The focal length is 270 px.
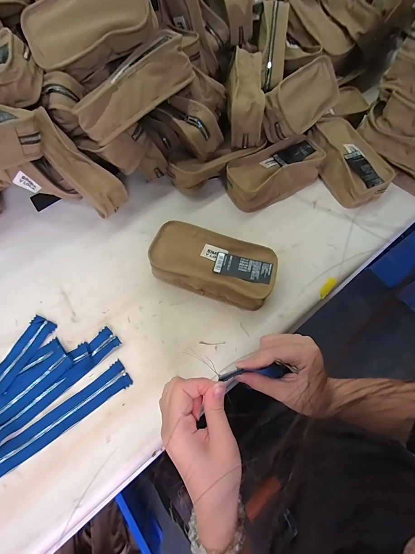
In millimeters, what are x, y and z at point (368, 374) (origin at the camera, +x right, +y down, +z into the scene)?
(675, 411, 1121)

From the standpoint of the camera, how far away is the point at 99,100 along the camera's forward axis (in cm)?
37.3

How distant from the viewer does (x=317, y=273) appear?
1.459ft

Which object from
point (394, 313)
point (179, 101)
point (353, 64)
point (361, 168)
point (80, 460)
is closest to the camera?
point (80, 460)

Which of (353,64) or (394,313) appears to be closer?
(353,64)

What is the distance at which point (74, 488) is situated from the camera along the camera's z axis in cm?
31.7

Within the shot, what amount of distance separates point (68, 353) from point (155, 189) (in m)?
0.327

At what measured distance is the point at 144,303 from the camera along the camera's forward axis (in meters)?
0.419

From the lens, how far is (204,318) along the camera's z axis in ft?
1.333

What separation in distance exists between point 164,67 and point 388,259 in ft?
3.704

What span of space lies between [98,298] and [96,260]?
2.78 inches

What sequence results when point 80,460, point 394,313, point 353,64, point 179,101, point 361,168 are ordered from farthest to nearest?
1. point 394,313
2. point 353,64
3. point 361,168
4. point 179,101
5. point 80,460

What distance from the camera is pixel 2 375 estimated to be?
367 mm

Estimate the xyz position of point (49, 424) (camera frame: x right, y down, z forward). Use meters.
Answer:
(-0.206, 0.192, 0.347)

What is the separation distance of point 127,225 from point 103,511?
82.3 centimetres

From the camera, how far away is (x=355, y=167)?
482 millimetres

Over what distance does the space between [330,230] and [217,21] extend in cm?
45.7

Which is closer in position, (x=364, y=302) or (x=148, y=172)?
(x=148, y=172)

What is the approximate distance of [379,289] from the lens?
1208 mm

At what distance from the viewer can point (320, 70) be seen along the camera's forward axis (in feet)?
1.671

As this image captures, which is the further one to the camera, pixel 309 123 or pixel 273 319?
pixel 309 123

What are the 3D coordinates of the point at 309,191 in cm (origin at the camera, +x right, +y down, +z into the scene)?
(19.9, -16.7, 52.0)

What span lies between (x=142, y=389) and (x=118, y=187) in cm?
30.7
